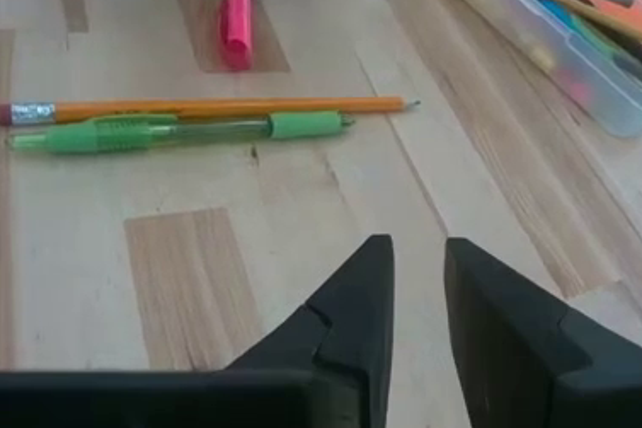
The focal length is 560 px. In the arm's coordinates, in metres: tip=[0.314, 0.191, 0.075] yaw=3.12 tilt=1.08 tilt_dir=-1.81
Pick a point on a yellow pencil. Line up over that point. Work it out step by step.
Yellow pencil: at (198, 109)
Where the gripper would land: (287, 395)
Offset right in the image: about -0.050 m
Offset up in the image: about 0.110 m
Image right, in the arm's axes = (cos(yaw), sin(yaw)) = (cos(3.12), sin(3.12)) = (-1.000, 0.022)
Image up, in the arm's axes = (-sin(yaw), cos(yaw)) = (-0.022, -1.000)
Move = offset right * image right + offset up * image up = -0.050 * (-1.000, 0.022) + 0.110 * (-0.022, -1.000) = (0.048, -0.111) m
Goal = tip + move = (0.314, 0.191) + (0.048, -0.111) = (0.362, 0.080) m
Distance to move = sqrt(0.048^2 + (-0.111)^2) = 0.121 m
Lined up to begin with (within 0.02 m)? 0.121 >= 0.02, so no
